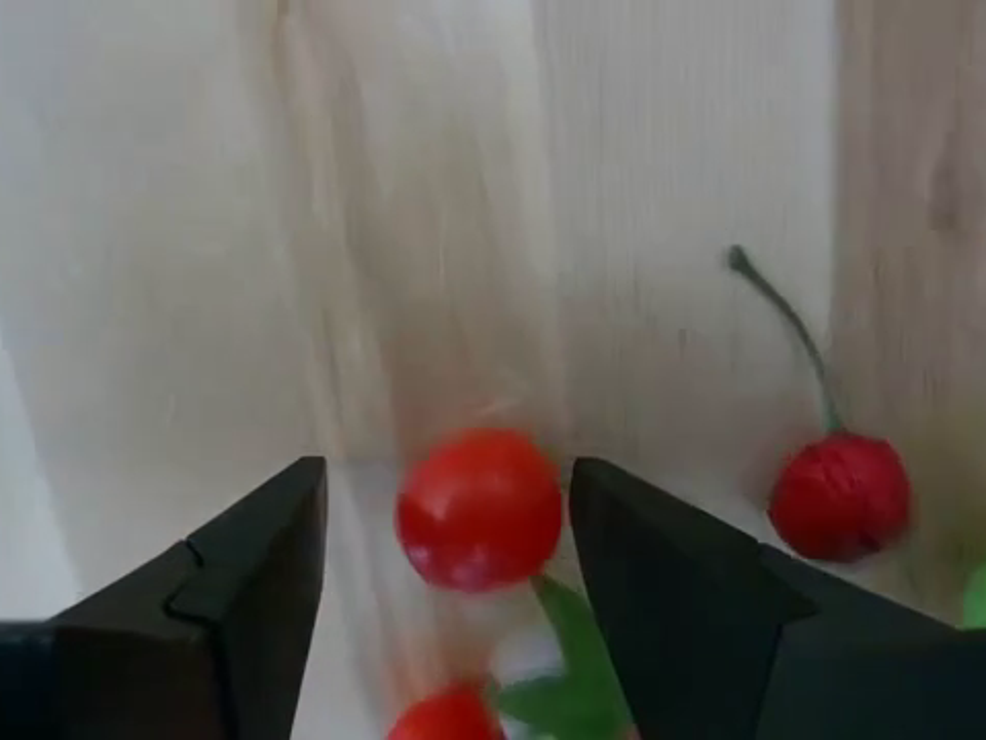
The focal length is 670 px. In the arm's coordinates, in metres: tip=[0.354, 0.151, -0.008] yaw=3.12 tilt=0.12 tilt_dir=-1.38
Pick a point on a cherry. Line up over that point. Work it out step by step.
Cherry: pixel (481, 510)
Spot straight below the gripper: (463, 492)
Gap right in the picture ≈ 0.002 m
Gap up in the picture ≈ 0.002 m
Picture right, in the arm's axes = (cos(yaw), sin(yaw)) = (cos(3.12), sin(3.12)) = (-1.000, 0.022)
Picture up, in the arm's axes = (-sin(yaw), cos(yaw)) = (-0.022, -1.000)
Move = gap right · picture right + gap up · picture up = 0.002 · (-1.000, 0.022) + 0.002 · (-0.022, -1.000) = (-0.002, -0.002) m
Goal = tip + move = (0.354, 0.151) + (-0.002, -0.002) = (0.352, 0.149) m
Length of the move = √((-0.002)² + (-0.002)²) = 0.003 m
Lined up before the move (within 0.02 m)? 0.003 < 0.02, so yes
